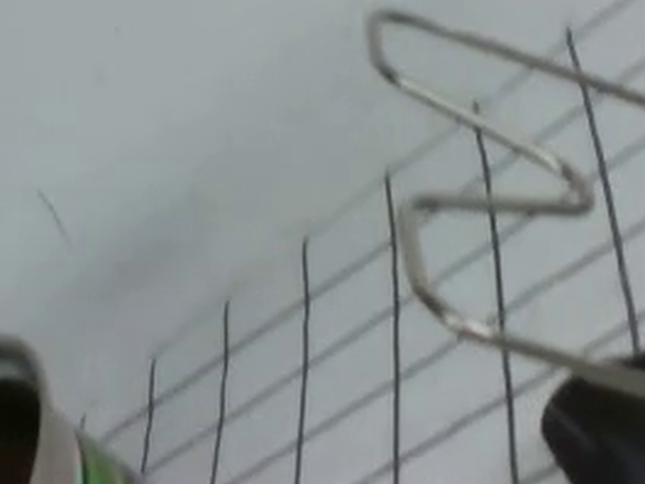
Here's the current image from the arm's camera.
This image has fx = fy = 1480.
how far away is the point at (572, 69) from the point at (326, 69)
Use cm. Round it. around 10 cm
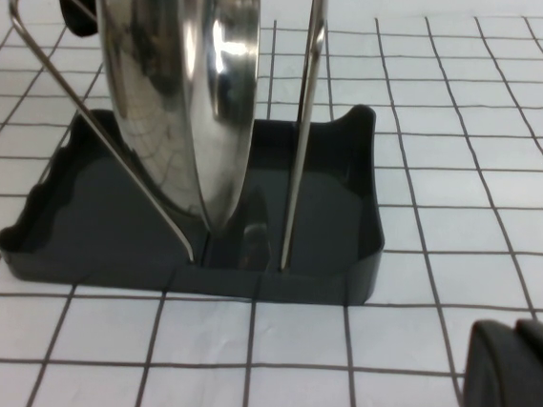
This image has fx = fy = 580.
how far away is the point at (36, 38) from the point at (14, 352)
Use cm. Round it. around 34 cm
